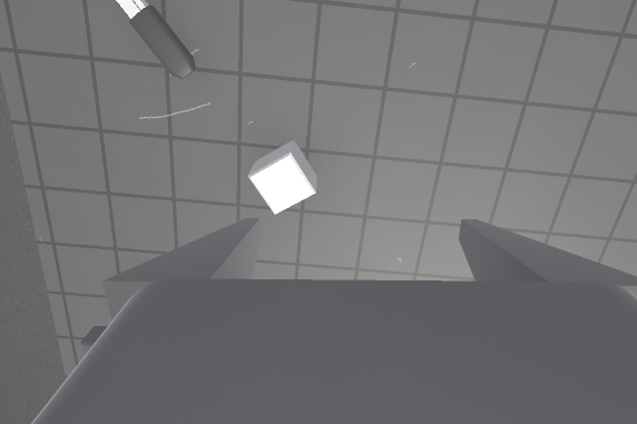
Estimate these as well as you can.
[request] Before grasping the plug, what lateral and vertical alignment move is needed?
1. right 5 in; down 3 in 2. left 5 in; up 3 in 3. right 5 in; up 3 in 4. left 5 in; down 3 in
[reply] 2
[request] How far must the fingertips go to be at the cube?
1. 4 in 2. 5 in
[reply] 1
[request] Report the distance the plug lies ahead of the fingertips along the gripper's heading.
1. 4 in 2. 2 in
[reply] 1
[request] Depth estimate for the surface at [290, 148], please.
1. 20 in 2. 9 in 3. 87 in 4. 41 in
[reply] 2
